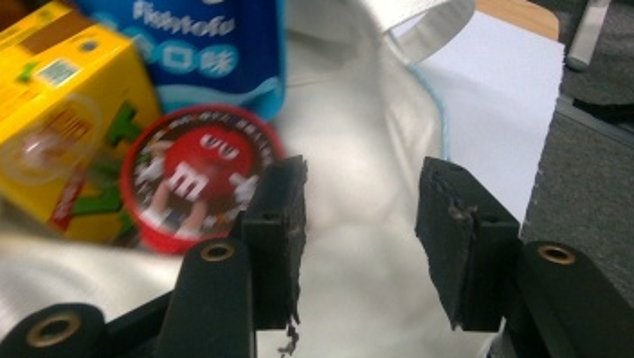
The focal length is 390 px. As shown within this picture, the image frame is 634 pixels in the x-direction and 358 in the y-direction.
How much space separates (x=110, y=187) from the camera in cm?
17.1

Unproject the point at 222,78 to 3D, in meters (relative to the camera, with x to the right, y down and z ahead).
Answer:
(-0.039, -0.042, 0.161)

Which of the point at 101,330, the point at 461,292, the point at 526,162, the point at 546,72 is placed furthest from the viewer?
the point at 546,72

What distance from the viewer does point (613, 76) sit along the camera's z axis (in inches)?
48.26

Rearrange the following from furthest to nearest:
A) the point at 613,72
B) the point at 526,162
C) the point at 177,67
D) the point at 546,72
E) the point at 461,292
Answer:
the point at 613,72, the point at 546,72, the point at 526,162, the point at 177,67, the point at 461,292

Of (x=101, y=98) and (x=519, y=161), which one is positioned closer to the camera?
(x=101, y=98)

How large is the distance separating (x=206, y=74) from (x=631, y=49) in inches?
64.74

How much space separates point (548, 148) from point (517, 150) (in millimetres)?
943

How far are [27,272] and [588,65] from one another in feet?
4.832

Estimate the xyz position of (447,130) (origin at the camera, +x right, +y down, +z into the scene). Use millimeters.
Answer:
(90, -34, 268)

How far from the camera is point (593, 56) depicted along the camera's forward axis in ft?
4.149

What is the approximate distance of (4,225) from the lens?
187mm

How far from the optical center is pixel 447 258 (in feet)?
0.277

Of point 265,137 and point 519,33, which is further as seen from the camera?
point 519,33

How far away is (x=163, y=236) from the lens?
144 mm

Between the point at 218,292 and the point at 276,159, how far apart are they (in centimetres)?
10.3

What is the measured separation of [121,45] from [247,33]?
46 mm

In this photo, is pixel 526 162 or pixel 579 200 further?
pixel 579 200

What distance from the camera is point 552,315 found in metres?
0.055

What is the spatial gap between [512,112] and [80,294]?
28.8cm

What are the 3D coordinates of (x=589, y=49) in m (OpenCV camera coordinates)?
(0.879, -0.418, 1.228)

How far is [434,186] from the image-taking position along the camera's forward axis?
9.3 centimetres

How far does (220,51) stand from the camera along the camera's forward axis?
151 millimetres
